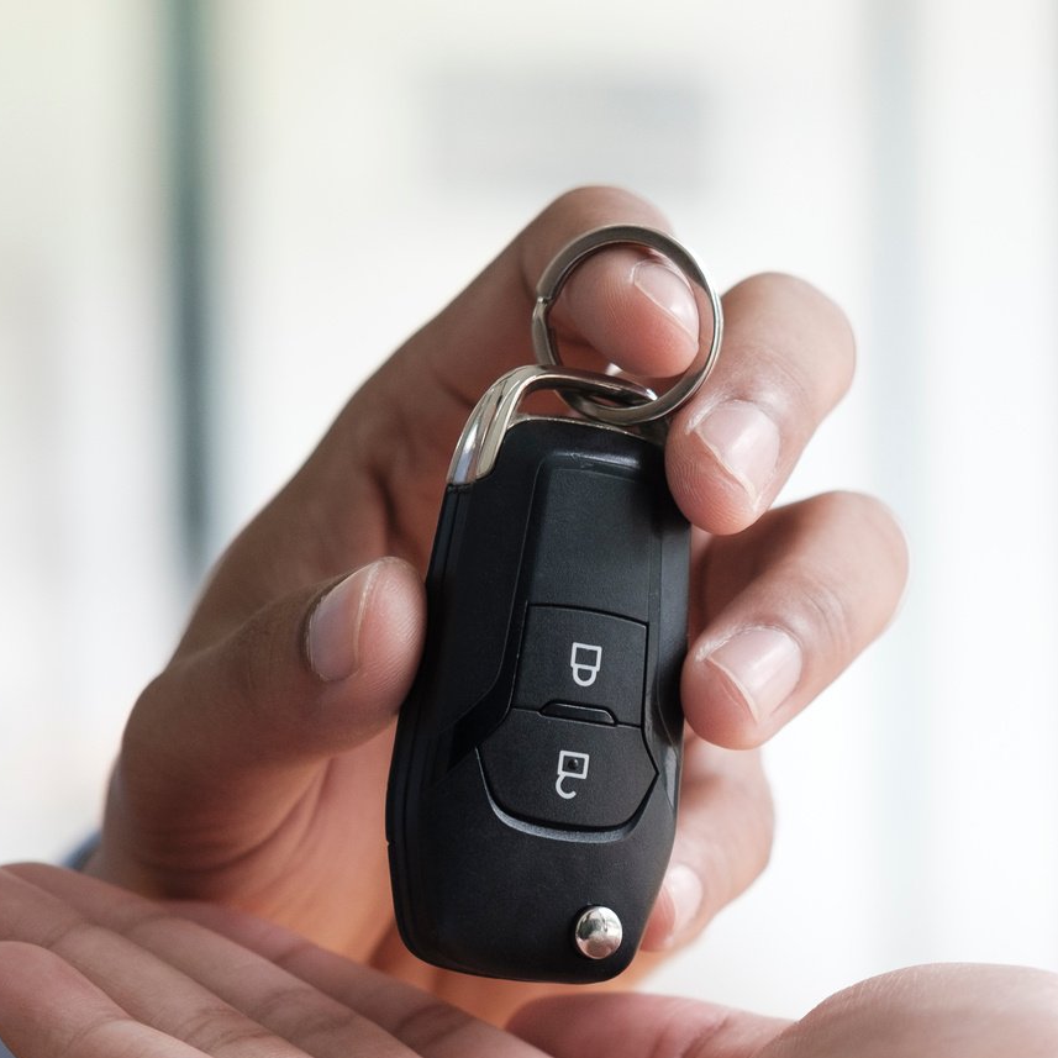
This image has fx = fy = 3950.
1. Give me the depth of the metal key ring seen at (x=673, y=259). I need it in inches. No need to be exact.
21 inches
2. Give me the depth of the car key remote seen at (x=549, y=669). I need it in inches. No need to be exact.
19 inches
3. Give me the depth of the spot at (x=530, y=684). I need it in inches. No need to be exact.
19 inches
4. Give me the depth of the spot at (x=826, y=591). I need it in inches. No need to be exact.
21 inches
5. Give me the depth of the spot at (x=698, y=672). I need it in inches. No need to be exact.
20 inches
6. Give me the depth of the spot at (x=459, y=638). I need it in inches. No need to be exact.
19 inches
